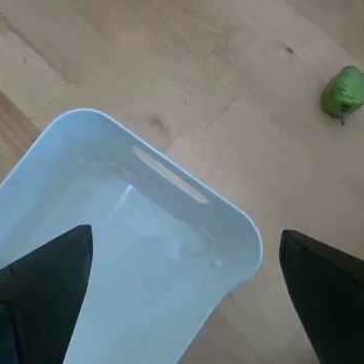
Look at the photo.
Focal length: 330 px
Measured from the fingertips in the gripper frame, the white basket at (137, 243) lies 0.028 meters left, 0.076 meters down and 0.124 meters forward.
